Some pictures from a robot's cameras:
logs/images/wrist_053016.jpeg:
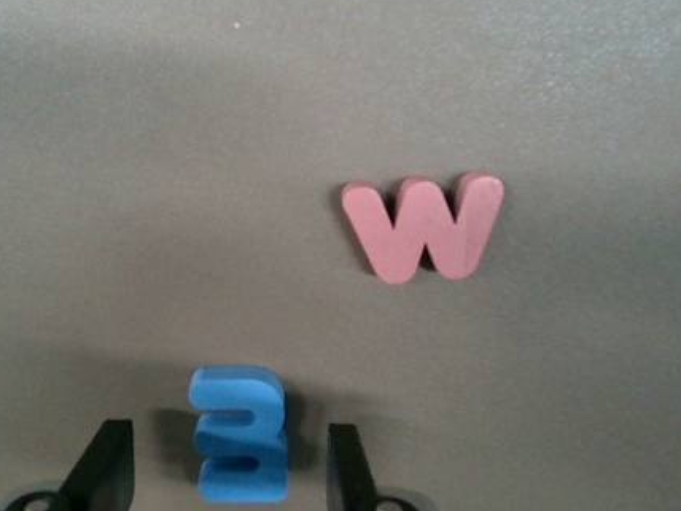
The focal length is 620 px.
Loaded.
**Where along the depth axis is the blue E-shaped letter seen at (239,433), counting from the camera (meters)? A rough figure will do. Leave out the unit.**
0.15

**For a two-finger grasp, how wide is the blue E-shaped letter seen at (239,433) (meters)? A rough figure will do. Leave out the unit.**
0.02

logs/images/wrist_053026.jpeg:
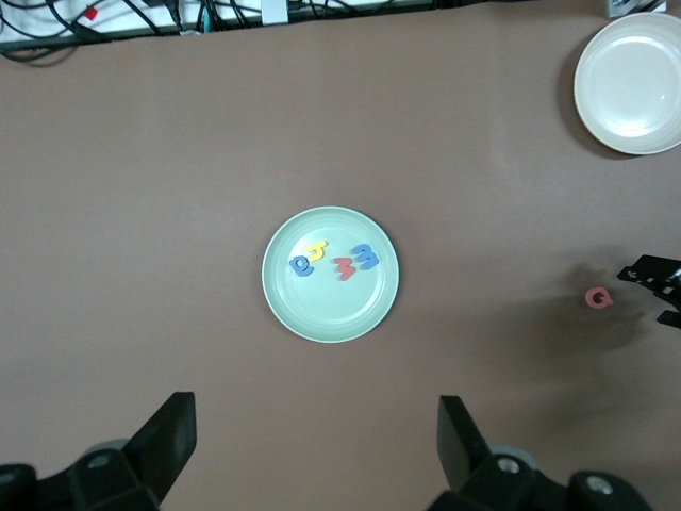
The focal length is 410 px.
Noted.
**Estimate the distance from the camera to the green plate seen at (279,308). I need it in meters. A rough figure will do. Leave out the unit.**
0.61

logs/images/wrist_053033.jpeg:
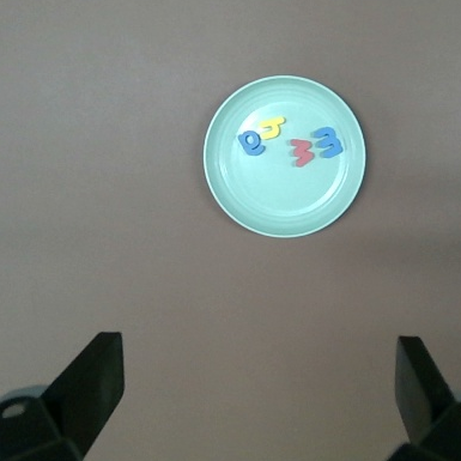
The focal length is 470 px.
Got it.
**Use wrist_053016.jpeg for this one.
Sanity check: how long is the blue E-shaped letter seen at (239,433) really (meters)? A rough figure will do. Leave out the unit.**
0.04

